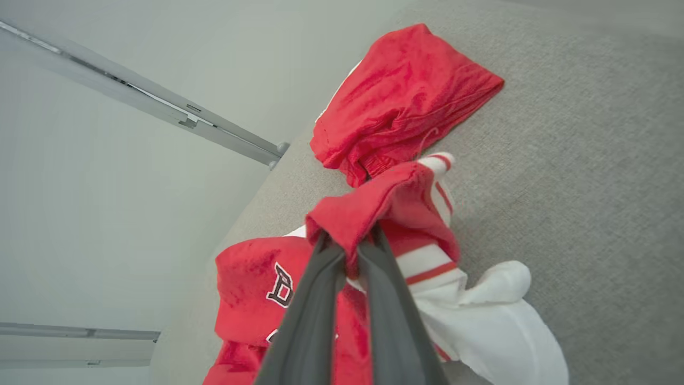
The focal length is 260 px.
Input: Could you estimate how far the spot at pixel (592,27) is from the camera? Use centimetres.
Output: 17.6 cm
Input: Is the gap between the camera and the spot at pixel (485,370) smaller than 5 cm?
Output: no
Input: What's the camera's distance to the spot at pixel (203,316)? Use centimetres.
Output: 44.9 cm
Input: Work out how far the spot at pixel (323,274) is from the camera's viewpoint. Use centimetres.
Output: 7.2 cm
Input: How far does the spot at pixel (517,372) lie from the point of view of this shot? Use centimetres.
Output: 9.4 cm
Input: the spot at pixel (622,67) further from lens than the spot at pixel (350,180)
Output: no
